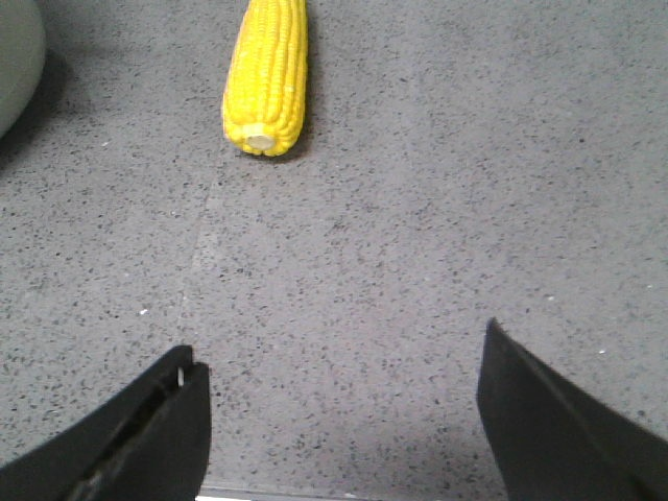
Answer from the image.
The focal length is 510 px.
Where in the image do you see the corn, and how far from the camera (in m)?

(268, 73), 0.32 m

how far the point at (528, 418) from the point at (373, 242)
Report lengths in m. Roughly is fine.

0.21 m

